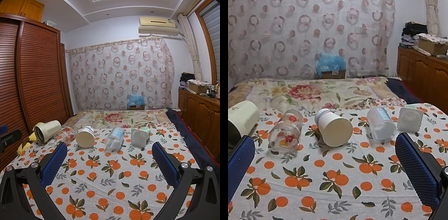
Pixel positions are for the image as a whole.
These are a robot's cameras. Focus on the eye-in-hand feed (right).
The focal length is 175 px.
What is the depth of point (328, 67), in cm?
217.5
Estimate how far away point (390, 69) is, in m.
2.409
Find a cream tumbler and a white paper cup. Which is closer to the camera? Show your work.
Cream tumbler: at (233, 125), depth ≈ 31.0 cm
White paper cup: at (333, 126), depth ≈ 35.4 cm
Depths: 31.0 < 35.4
Closer to the camera: cream tumbler
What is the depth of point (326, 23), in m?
2.125
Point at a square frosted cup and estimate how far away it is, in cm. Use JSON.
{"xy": [409, 119], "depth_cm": 40.1}
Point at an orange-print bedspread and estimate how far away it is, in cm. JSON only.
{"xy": [326, 191], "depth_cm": 25.6}
